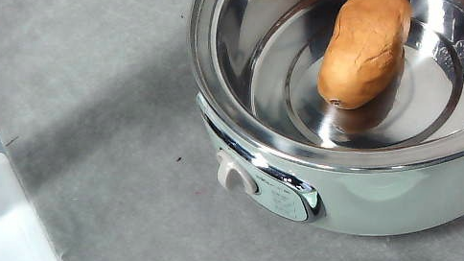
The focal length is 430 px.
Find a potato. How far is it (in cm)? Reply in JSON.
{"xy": [364, 53], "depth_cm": 29.3}
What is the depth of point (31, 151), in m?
0.48
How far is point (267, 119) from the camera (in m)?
0.36
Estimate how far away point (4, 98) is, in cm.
52.2
